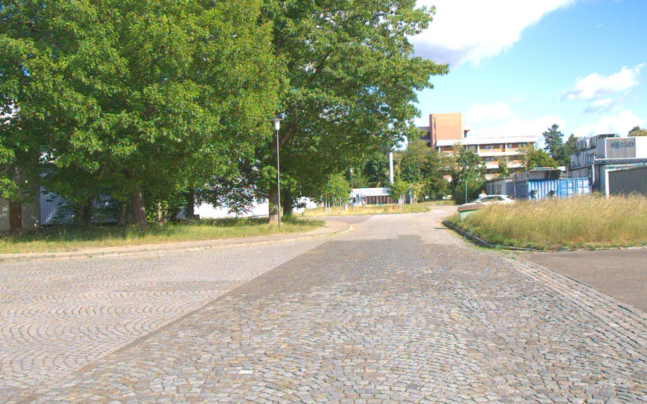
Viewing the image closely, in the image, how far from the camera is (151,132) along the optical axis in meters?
21.1

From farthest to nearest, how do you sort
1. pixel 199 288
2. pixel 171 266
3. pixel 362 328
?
pixel 171 266 > pixel 199 288 > pixel 362 328

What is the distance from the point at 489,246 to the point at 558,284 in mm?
9725

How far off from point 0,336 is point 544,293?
7.69 meters

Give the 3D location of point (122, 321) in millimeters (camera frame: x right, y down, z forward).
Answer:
(-2745, 1551, 8727)

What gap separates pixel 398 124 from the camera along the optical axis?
35236 mm

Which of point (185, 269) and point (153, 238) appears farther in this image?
point (153, 238)

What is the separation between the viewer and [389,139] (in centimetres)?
3676

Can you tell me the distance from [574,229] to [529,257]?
10.0 ft

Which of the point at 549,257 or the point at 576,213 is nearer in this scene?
the point at 549,257

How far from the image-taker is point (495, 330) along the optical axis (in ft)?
23.8

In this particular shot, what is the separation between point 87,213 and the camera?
1233 inches

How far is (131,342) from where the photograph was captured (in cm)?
713

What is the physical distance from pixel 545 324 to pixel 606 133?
167 feet

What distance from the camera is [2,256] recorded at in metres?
21.8

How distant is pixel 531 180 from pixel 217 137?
109 ft

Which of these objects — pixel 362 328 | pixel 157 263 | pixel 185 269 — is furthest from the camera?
pixel 157 263

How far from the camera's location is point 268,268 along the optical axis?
593 inches

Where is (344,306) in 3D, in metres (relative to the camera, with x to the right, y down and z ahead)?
(0.30, 1.42, 9.07)

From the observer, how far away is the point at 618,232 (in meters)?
17.9

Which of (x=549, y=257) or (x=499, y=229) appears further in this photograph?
(x=499, y=229)

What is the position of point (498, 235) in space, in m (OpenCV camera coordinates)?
(5.73, 1.06, 20.67)

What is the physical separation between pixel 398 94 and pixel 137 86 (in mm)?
20537
